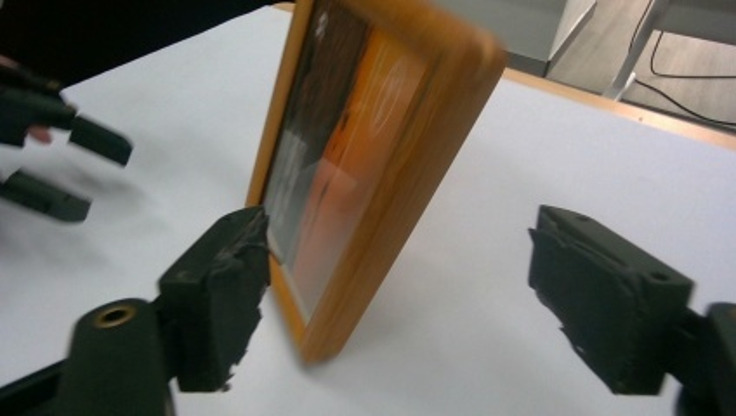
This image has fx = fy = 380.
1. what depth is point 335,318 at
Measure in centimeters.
The camera is 18.0 centimeters from point 335,318.
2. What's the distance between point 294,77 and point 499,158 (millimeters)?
Roughly 180 millimeters.
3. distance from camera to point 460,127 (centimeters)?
Somewhere near 13.1 centimeters.
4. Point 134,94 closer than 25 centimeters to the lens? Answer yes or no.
no
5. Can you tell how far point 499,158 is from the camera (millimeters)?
About 311 millimeters from the camera.
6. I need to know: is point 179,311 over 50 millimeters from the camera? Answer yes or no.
yes
